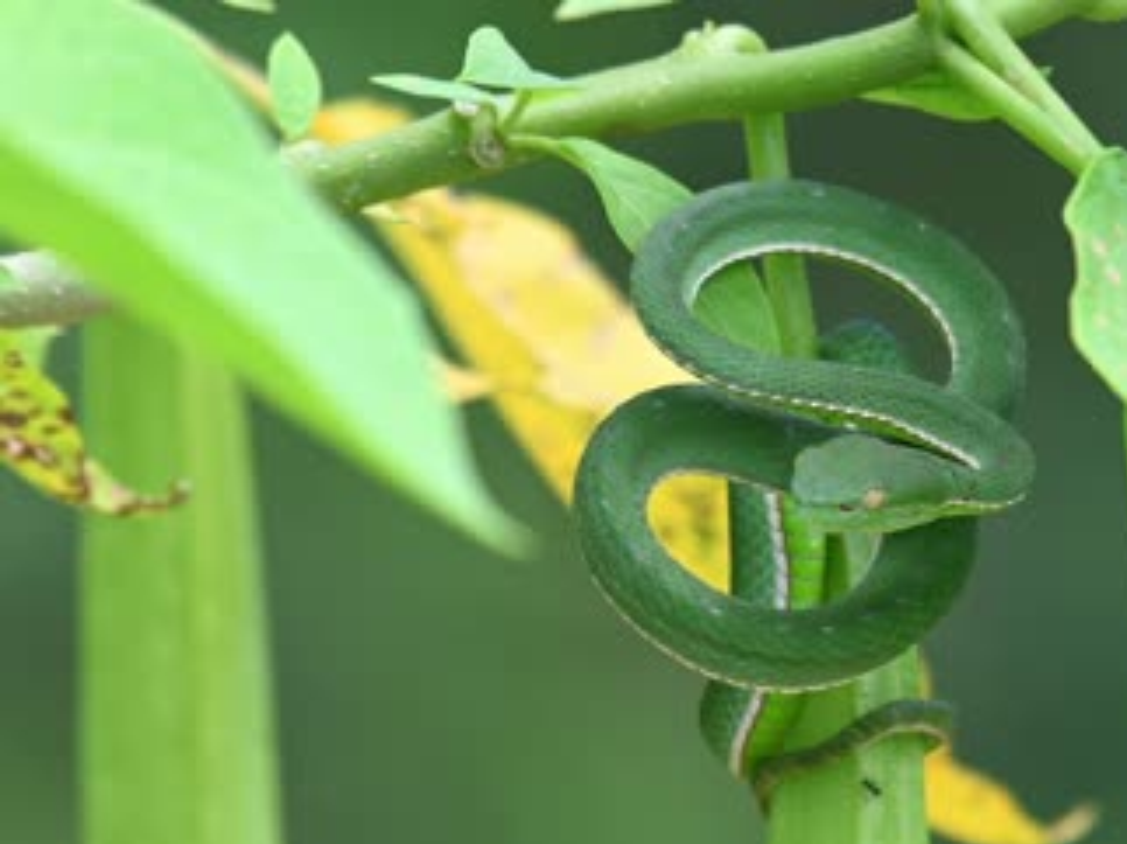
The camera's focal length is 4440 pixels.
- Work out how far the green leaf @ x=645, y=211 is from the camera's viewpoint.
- 673 mm
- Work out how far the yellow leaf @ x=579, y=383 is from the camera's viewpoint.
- 803 mm
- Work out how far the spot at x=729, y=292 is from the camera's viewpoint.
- 692 mm
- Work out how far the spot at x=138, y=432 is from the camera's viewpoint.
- 766 mm
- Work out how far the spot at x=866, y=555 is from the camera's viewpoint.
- 709 mm
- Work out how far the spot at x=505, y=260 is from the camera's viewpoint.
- 842 mm
